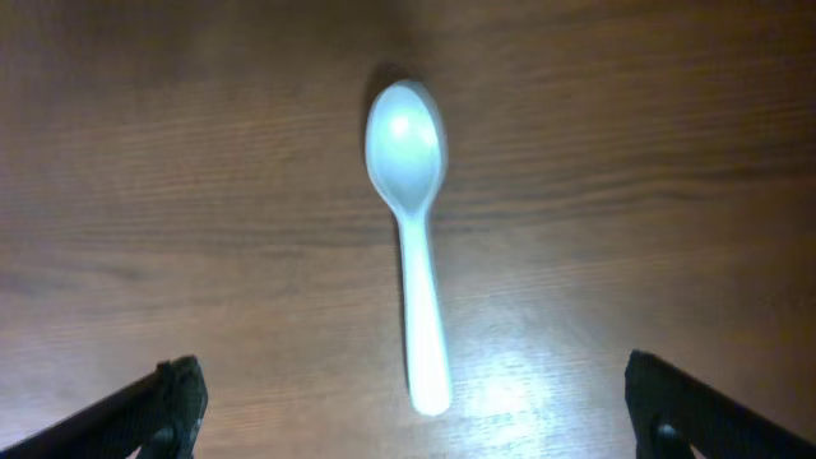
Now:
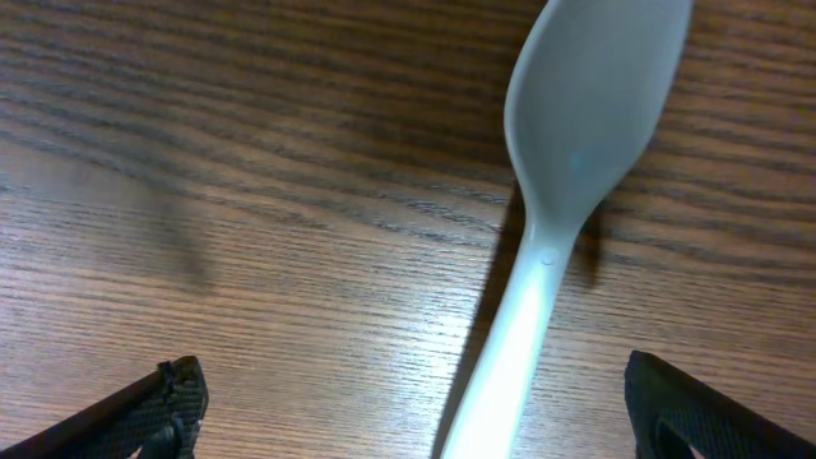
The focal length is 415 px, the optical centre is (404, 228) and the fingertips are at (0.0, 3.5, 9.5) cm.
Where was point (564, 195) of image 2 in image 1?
[412, 203]
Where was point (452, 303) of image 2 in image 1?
[386, 276]
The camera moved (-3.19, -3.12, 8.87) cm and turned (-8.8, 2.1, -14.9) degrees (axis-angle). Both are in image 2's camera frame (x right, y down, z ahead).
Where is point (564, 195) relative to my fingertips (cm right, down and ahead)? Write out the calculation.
In image 1: (412, 203)
Lens distortion: small
Corrected for the turn = (412, 203) rotated by (8.8, -2.1, 14.9) degrees = (412, 140)
Shift in x = 412 − 564 = -152 px
Pixels from centre = 412 − 404 = 8 px
Depth = (focal length × move right − pixels from centre × move ahead) ÷ shift = (415 × (-3.19) − 8 × 8.87) ÷ (-152) = (-1323.85 − 70.96) ÷ (-152) = -1394.81 ÷ (-152) = 9.2 cm
Right of the camera = (x − centre x) × depth ÷ focal length = (564 − 404) × 9.2 ÷ 415 = 3.5 cm
Down from the camera = (y − centre y) × depth ÷ focal length = (195 − 228) × 9.2 ÷ 415 = -0.7 cm
Offset = (right, down, depth) − fingertips = (3.5, -0.7, 9.2) − (0.0, 3.5, 9.5) = (3.5, -4.2, -0.3) cm
Between the fingers? no
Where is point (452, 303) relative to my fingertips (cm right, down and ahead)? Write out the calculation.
In image 1: (386, 276)
Lens distortion: small
Corrected for the turn = (386, 276) rotated by (8.8, -2.1, 14.9) degrees = (368, 205)
Shift in y = 205 − 303 = -98 px
Pixels from centre = 205 − 228 = -23 px
Depth = (focal length × move down − pixels from centre × move ahead) ÷ shift = (415 × (-3.12) − (-23) × 8.87) ÷ (-98) = (-1294.8 − (-204.01)) ÷ (-98) = -1090.79 ÷ (-98) = 11.1 cm
Right of the camera = (x − centre x) × depth ÷ focal length = (452 − 404) × 11.1 ÷ 415 = 1.3 cm
Down from the camera = (y − centre y) × depth ÷ focal length = (303 − 228) × 11.1 ÷ 415 = 2.0 cm
Offset = (right, down, depth) − fingertips = (1.3, 2.0, 11.1) − (0.0, 3.5, 9.5) = (1.3, -1.5, 1.6) cm
Between the fingers? no
